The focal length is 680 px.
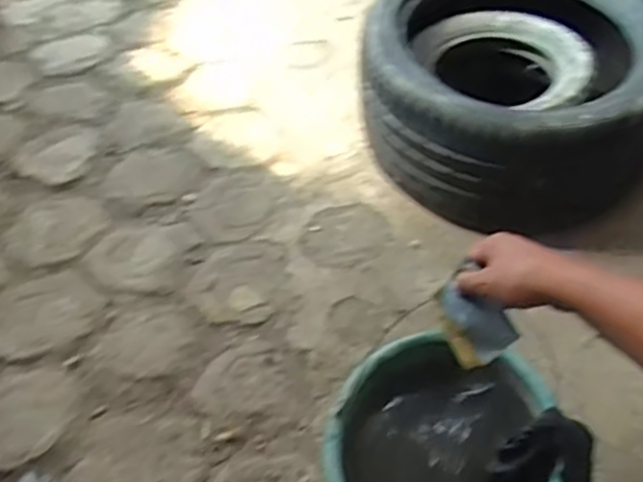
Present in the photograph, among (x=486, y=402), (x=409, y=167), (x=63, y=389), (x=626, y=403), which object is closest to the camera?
(x=486, y=402)

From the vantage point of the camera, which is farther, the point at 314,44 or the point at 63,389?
the point at 314,44

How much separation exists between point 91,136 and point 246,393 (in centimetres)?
75.2

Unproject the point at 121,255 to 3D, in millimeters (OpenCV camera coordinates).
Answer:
(-350, 26, 1291)

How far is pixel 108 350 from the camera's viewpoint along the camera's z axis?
1.153m

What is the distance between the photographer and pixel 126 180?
4.782ft

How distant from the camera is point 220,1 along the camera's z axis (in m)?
1.826

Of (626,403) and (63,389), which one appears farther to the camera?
(63,389)

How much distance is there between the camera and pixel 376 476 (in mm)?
830

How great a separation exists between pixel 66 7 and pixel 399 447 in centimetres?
155.1

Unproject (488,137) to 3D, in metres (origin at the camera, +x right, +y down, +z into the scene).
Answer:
(0.273, -0.169, 1.080)

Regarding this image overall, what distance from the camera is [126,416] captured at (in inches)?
43.45

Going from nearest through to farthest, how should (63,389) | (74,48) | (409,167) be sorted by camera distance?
(63,389), (409,167), (74,48)

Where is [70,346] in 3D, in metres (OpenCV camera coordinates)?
(-0.393, 0.170, 1.165)

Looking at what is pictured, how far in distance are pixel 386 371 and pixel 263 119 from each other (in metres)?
0.863

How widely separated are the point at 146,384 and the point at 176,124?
0.584 meters

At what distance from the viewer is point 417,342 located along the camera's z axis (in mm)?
875

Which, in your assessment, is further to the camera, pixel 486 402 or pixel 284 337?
pixel 284 337

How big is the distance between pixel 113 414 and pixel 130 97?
79.2cm

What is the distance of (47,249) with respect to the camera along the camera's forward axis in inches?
52.77

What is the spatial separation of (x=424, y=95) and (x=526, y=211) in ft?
0.898

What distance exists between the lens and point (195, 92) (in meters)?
1.599

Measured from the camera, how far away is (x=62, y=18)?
1.853 metres
